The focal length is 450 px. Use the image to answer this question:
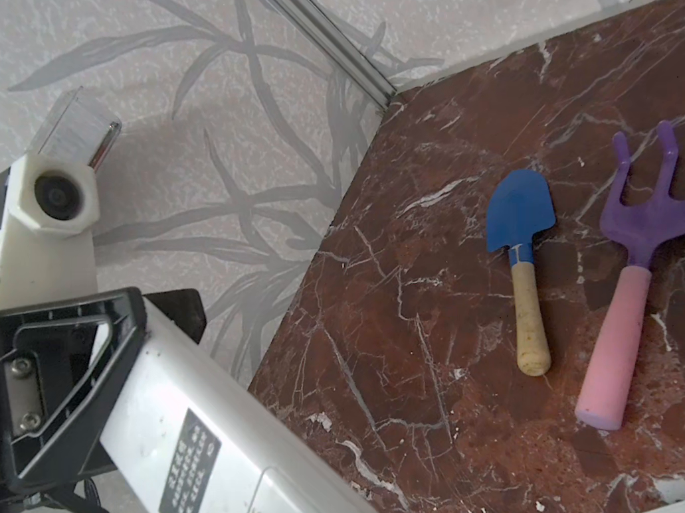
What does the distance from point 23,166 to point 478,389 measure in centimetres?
33.6

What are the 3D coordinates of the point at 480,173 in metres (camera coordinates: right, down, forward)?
(0.150, -0.082, 0.507)

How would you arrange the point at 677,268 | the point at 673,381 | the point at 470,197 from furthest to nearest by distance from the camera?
the point at 470,197
the point at 677,268
the point at 673,381

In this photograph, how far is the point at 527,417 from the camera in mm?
324

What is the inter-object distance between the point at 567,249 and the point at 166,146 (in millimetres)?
566

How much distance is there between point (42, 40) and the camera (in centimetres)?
60.7

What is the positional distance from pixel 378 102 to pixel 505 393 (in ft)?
1.987

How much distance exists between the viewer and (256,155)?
754 millimetres

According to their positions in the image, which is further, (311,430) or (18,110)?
(18,110)

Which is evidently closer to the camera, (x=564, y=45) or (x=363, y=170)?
(x=564, y=45)

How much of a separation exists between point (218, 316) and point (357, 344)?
1.032ft

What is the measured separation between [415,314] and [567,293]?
0.524 ft

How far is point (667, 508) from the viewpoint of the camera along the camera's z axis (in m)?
0.225

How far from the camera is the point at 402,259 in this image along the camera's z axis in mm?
539

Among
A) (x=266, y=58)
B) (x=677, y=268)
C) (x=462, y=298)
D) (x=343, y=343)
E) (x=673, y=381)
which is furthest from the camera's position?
(x=266, y=58)

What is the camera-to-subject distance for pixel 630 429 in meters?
0.272

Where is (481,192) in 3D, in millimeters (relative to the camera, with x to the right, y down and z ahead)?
(146, -60, 489)

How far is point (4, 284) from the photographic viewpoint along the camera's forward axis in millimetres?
196

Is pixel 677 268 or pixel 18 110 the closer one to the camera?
pixel 677 268

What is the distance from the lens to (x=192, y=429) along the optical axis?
0.127 meters

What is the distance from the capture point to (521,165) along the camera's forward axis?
0.462m

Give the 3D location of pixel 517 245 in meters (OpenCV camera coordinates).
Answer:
(0.147, -0.007, 0.387)

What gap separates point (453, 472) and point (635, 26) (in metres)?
0.408
